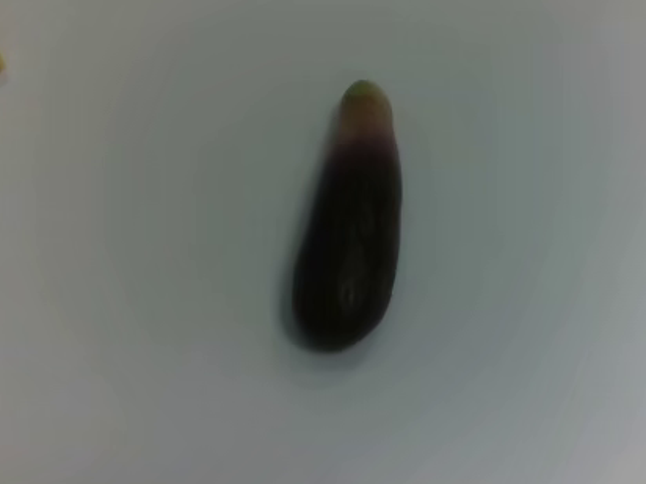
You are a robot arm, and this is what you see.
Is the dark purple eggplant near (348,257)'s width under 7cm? Yes.
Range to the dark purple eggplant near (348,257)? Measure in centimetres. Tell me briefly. Looks like 40.5cm.
